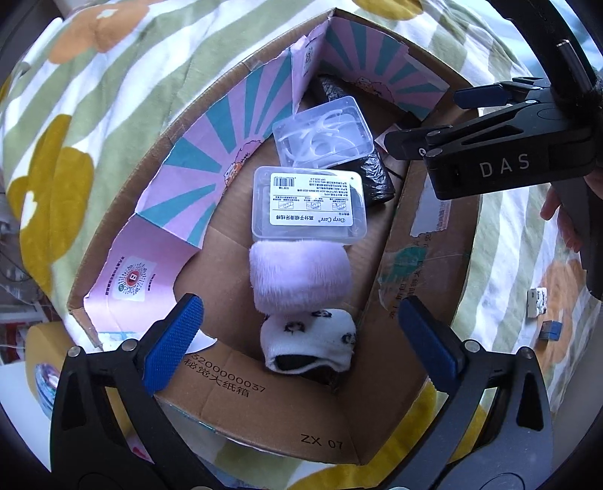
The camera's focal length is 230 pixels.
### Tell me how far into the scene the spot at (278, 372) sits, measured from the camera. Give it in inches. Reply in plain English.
In camera coordinates, the spot at (278, 372) has a depth of 5.3 in.

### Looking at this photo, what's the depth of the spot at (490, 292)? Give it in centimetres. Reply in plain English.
The estimated depth of the spot at (490, 292) from the camera is 21.5 cm.

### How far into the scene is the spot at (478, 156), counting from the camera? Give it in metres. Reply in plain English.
The range from the camera to the spot at (478, 156) is 0.062 m.

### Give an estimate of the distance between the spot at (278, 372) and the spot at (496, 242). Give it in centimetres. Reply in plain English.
The actual distance between the spot at (278, 372) and the spot at (496, 242) is close to 29.8 cm.

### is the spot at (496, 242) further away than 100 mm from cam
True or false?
True

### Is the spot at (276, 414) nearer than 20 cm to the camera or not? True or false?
True

